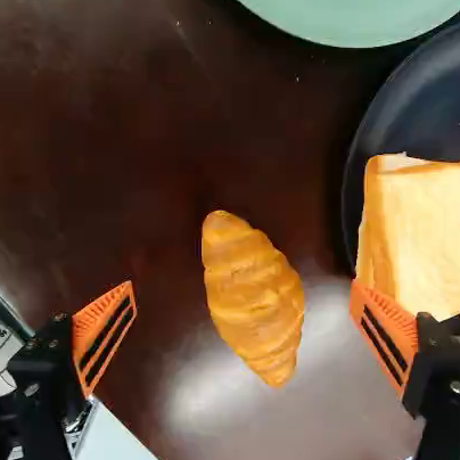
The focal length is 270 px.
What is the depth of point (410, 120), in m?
0.203
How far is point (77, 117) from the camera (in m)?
0.176
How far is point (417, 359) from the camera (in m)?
0.111
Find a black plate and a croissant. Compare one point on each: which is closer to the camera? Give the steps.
Black plate: at (444, 107), depth ≈ 20.7 cm
Croissant: at (255, 293), depth ≈ 17.4 cm
Depths: 17.4 < 20.7
Closer to the camera: croissant
